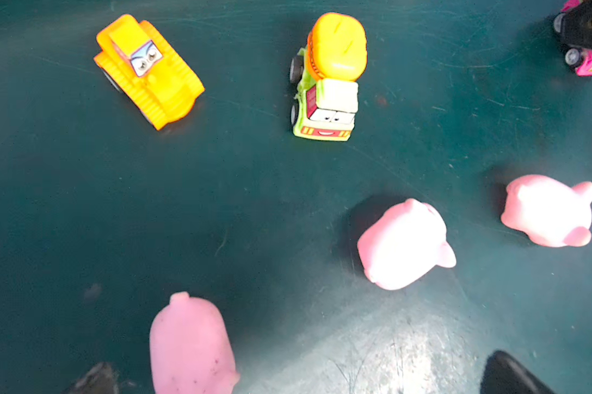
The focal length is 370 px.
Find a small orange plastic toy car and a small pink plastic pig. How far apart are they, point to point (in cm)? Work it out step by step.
Small orange plastic toy car: at (142, 66), depth ≈ 15.1 cm
Small pink plastic pig: at (192, 360), depth ≈ 13.7 cm
Offset across the image ≈ 10.9 cm
Depth offset = 15.1 − 13.7 = 1.4 cm
Straight-line distance = √(offset across the image² + depth offset²) = √(10.9² + 1.4²) = 11.0 cm
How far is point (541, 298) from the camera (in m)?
0.20
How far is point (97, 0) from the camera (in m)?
0.18
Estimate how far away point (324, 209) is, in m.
0.18
